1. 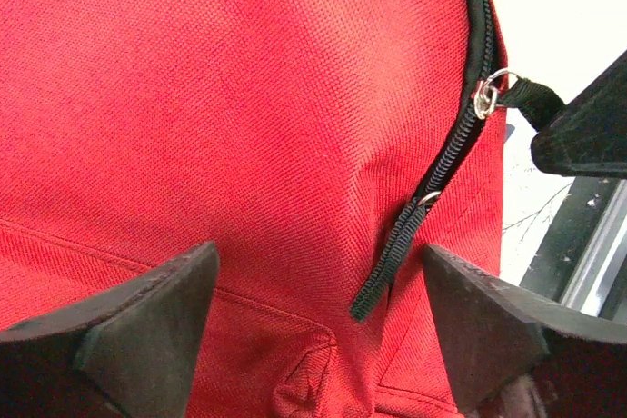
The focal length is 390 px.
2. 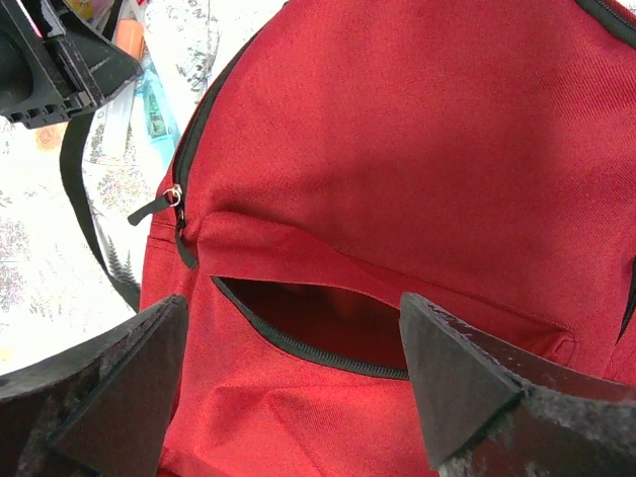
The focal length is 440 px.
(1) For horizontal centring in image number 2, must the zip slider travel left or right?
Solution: right
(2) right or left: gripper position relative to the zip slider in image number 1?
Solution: left
